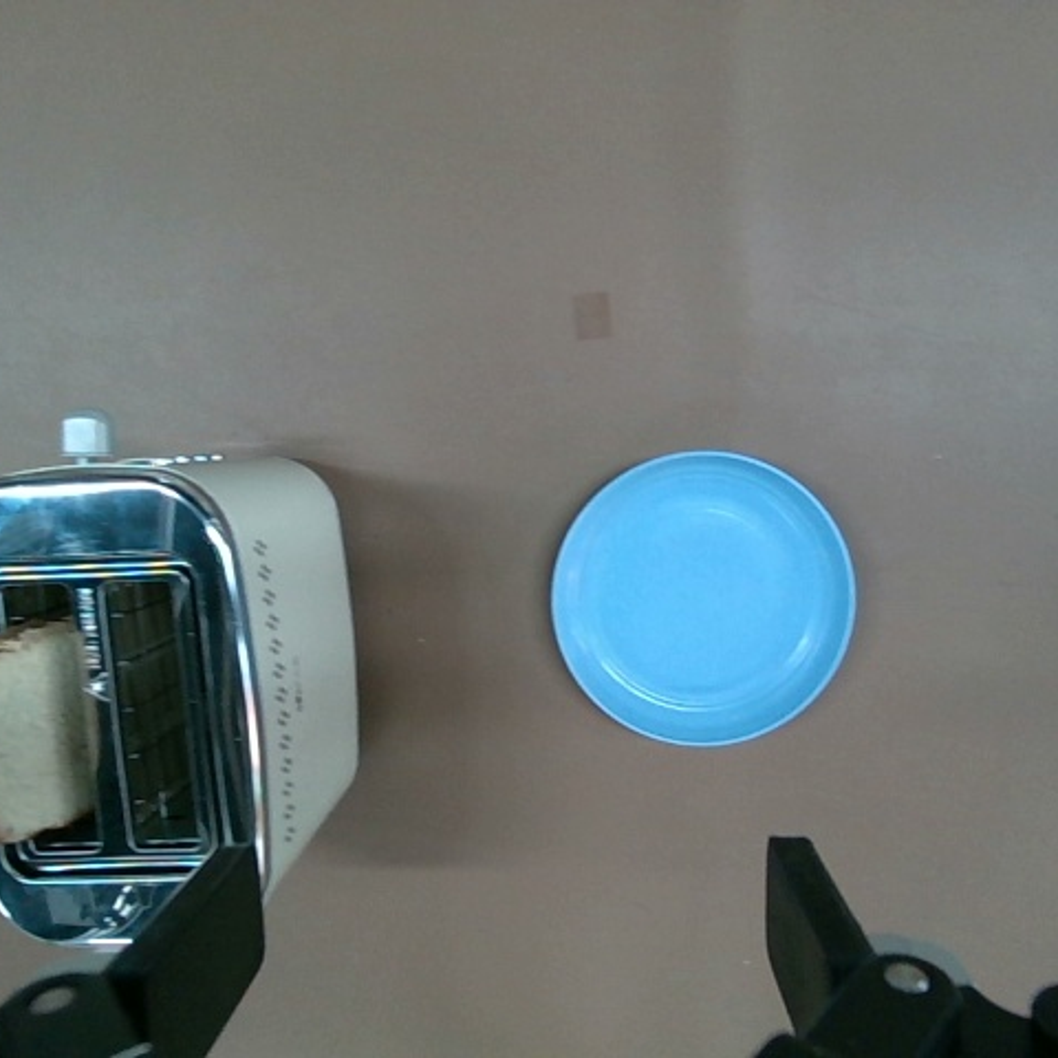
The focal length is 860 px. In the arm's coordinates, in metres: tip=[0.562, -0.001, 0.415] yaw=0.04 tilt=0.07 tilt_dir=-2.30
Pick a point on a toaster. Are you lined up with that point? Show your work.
Toaster: pixel (197, 567)
Spot straight below the gripper: (588, 546)
Gap right in the image ~ -0.183 m
Gap up in the image ~ 0.017 m, after correcting for the viewing angle (in raw pixels, the point is below the landing spot)
Image right, in the arm's axes = (cos(yaw), sin(yaw)) = (cos(0.04), sin(0.04)) = (0.999, 0.040)
Image up, in the arm's axes = (-sin(yaw), cos(yaw)) = (-0.040, 0.999)
Move = gap right * image right + gap up * image up = -0.183 * (0.999, 0.040) + 0.017 * (-0.040, 0.999) = (-0.183, 0.010) m
Target = tip + move = (0.562, -0.001) + (-0.183, 0.010) = (0.379, 0.009) m
Length of the move = sqrt((-0.183)**2 + 0.010**2) = 0.183 m
Lined up (within 0.02 m)? 0.183 >= 0.02, so no
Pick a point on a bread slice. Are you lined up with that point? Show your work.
Bread slice: pixel (9, 715)
Spot straight below the gripper: (588, 546)
Gap right in the image ~ -0.268 m
Gap up in the image ~ -0.048 m
Image right, in the arm's axes = (cos(yaw), sin(yaw)) = (cos(0.04), sin(0.04)) = (0.999, 0.040)
Image up, in the arm's axes = (-sin(yaw), cos(yaw)) = (-0.040, 0.999)
Move = gap right * image right + gap up * image up = -0.268 * (0.999, 0.040) + (-0.048) * (-0.040, 0.999) = (-0.266, -0.059) m
Target = tip + move = (0.562, -0.001) + (-0.266, -0.059) = (0.296, -0.060) m
Length of the move = sqrt((-0.266)**2 + (-0.059)**2) = 0.272 m
Lined up (within 0.02 m)? 0.272 >= 0.02, so no
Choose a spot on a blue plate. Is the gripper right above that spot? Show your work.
Blue plate: pixel (706, 578)
Spot straight below the gripper: (588, 546)
Gap right in the image ~ 0.078 m
Gap up in the image ~ -0.024 m
Image right, in the arm's axes = (cos(yaw), sin(yaw)) = (cos(0.04), sin(0.04)) = (0.999, 0.040)
Image up, in the arm's axes = (-sin(yaw), cos(yaw)) = (-0.040, 0.999)
Move = gap right * image right + gap up * image up = 0.078 * (0.999, 0.040) + (-0.024) * (-0.040, 0.999) = (0.079, -0.021) m
Target = tip + move = (0.562, -0.001) + (0.079, -0.021) = (0.641, -0.022) m
Length of the move = sqrt(0.079**2 + (-0.021)**2) = 0.082 m
Lined up (within 0.02 m)? 0.082 >= 0.02, so no
